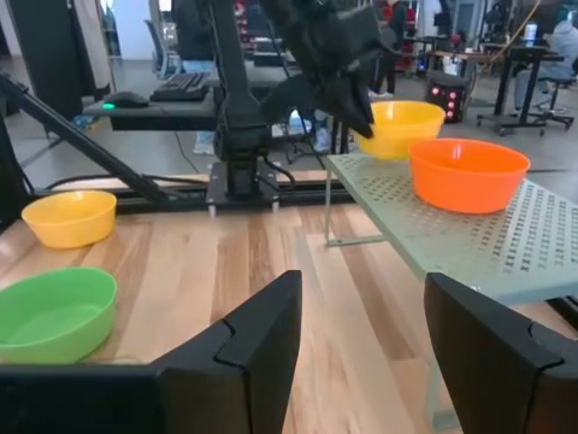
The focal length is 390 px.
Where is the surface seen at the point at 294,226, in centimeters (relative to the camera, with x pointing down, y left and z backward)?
(1.5, -1.0, -63.8)

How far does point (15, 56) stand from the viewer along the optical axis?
392.8cm

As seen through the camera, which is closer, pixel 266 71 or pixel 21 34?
pixel 266 71

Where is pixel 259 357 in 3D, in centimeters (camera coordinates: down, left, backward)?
(2.3, 0.5, -6.5)

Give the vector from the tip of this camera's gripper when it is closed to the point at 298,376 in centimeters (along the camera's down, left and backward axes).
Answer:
(13.1, 1.3, -25.8)

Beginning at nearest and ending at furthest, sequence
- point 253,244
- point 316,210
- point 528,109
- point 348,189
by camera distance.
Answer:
1. point 348,189
2. point 253,244
3. point 316,210
4. point 528,109

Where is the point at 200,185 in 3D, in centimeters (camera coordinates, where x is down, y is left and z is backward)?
(-6.0, 16.4, -75.3)

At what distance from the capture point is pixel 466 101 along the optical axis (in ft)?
14.621

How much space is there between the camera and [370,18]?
395mm

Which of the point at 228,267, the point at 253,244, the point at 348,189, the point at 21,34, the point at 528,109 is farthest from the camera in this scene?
the point at 528,109

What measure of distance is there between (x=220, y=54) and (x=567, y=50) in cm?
479.6

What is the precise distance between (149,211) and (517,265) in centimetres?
57.8

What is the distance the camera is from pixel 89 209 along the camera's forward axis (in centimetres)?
64.1

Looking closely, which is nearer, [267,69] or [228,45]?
[228,45]

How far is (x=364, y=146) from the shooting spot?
0.484 m

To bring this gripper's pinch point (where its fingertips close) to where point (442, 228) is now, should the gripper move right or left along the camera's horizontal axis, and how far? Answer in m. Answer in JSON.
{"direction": "right", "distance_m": 0.116}

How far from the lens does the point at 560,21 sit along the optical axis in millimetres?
3888

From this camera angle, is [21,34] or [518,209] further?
[21,34]

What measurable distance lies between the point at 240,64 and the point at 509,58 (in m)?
4.292

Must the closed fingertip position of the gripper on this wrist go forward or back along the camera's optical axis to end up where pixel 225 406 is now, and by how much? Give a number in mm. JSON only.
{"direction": "back", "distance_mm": 56}

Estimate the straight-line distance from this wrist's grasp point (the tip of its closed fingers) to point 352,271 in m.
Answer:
0.419

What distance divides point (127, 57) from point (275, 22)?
503.6 centimetres

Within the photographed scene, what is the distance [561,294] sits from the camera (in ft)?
0.857

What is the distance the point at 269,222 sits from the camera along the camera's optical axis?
2.139 ft

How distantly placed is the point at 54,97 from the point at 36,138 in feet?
1.369

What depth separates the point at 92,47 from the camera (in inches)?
176.64

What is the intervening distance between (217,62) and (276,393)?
61.8 cm
